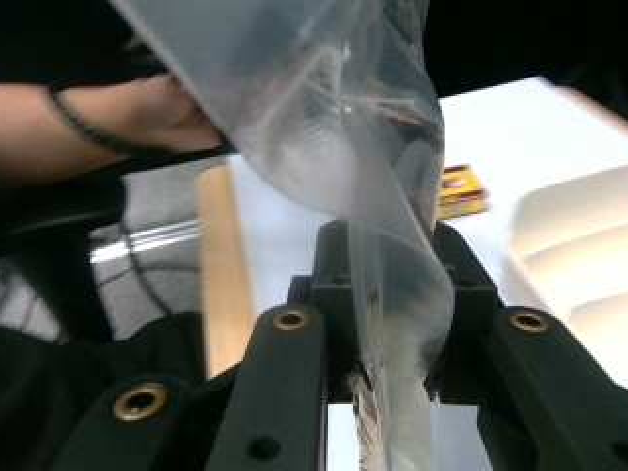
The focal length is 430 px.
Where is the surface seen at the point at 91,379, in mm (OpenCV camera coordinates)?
(-180, 117, 358)

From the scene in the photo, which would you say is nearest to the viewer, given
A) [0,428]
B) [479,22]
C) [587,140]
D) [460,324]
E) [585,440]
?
[585,440]

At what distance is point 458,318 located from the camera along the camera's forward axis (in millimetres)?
78

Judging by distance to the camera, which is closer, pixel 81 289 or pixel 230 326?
pixel 230 326

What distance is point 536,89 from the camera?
62.5 cm

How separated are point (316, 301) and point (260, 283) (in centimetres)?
34.6

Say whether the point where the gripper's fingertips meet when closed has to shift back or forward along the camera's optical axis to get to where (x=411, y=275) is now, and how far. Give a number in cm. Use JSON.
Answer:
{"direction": "back", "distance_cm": 3.3}

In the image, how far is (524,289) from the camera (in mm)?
327

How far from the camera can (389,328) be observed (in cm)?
7.9

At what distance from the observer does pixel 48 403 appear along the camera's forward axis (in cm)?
31.4

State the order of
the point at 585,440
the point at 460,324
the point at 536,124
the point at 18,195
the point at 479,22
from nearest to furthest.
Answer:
the point at 585,440
the point at 460,324
the point at 18,195
the point at 536,124
the point at 479,22

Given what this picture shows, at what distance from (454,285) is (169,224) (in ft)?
5.184

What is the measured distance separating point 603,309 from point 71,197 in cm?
51.6

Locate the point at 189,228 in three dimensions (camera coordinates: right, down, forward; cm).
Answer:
(-43.6, -2.4, 153.5)

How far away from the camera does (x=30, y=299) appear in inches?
55.42

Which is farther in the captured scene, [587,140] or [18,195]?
[587,140]

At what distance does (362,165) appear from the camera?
0.072m

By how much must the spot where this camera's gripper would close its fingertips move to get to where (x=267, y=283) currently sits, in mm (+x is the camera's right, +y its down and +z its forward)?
(-60, 40, 306)

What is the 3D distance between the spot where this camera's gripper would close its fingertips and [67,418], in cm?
29.7

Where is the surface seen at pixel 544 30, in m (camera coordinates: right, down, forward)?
(0.750, -0.668, 1.331)

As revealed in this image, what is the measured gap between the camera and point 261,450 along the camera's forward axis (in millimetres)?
49

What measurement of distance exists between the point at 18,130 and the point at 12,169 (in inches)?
1.81

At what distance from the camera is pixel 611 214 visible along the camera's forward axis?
1.175ft

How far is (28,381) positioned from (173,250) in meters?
1.179

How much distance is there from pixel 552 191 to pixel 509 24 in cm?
118.7

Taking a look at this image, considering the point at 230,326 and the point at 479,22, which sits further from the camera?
the point at 479,22

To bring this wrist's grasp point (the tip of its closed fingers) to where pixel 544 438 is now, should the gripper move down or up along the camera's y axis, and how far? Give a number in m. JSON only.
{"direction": "down", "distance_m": 0.019}
